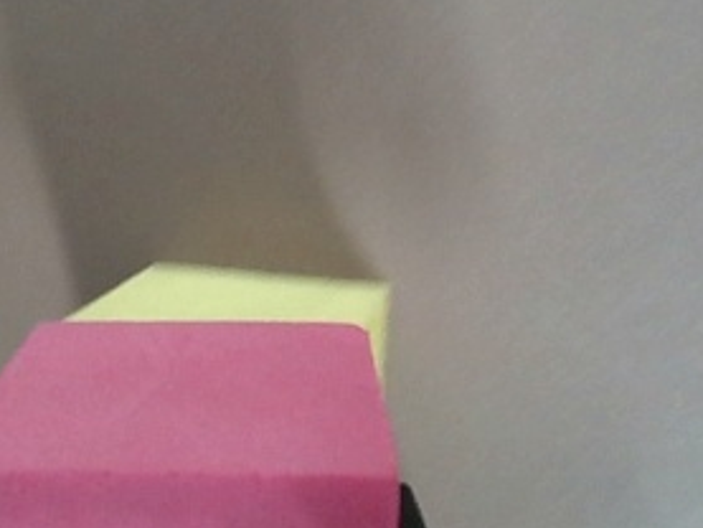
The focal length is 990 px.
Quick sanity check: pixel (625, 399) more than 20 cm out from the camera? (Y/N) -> Y.
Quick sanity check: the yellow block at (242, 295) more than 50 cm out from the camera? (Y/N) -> N.
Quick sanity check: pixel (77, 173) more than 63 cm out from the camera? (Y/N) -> N.
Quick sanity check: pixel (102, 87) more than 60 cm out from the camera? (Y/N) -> N.
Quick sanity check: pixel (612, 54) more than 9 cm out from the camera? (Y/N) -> Y.
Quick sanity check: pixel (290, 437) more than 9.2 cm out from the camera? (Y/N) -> Y.
